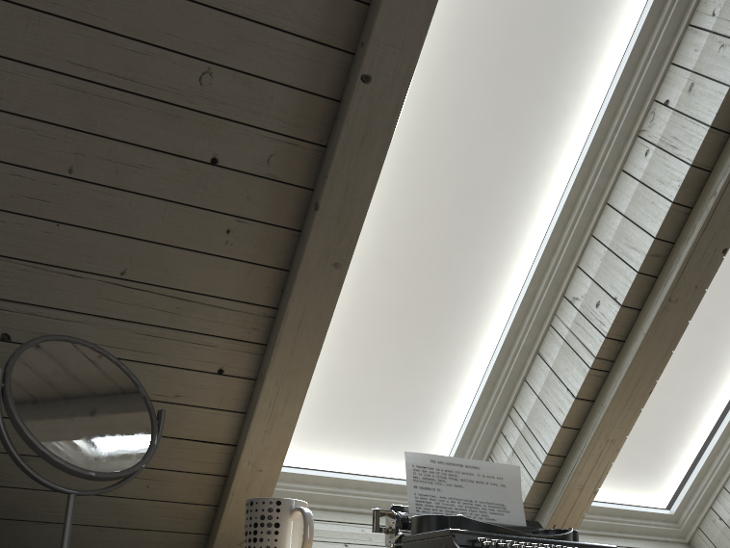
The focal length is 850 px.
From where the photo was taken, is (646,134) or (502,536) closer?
(502,536)

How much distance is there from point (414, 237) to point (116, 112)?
617 millimetres

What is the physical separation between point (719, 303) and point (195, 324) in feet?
3.76

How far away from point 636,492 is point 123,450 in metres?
1.38

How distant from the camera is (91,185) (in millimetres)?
1112

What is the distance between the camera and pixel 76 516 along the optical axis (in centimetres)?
131

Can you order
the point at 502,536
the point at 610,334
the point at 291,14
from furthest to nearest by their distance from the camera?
the point at 610,334
the point at 502,536
the point at 291,14

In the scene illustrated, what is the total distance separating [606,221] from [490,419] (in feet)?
1.48

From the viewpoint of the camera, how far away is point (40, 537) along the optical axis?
1309 mm

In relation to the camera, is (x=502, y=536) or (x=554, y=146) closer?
(x=502, y=536)

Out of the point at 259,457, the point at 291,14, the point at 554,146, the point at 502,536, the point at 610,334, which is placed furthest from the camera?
the point at 554,146

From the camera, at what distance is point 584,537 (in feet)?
6.03

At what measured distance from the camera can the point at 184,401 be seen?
1270mm

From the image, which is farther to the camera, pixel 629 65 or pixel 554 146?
pixel 554 146

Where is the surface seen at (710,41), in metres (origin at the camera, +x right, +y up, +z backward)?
(0.53, 0.36, -1.34)

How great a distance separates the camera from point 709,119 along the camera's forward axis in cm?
130

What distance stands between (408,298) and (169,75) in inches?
26.2

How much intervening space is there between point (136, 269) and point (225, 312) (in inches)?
5.4

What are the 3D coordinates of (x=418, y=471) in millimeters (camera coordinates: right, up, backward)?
(90, -334, -1409)

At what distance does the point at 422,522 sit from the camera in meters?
1.24

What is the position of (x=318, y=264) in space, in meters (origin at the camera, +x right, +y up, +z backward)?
(-0.06, 0.01, -1.19)

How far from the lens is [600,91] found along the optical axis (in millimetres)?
1514

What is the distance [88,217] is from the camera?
1.13 metres
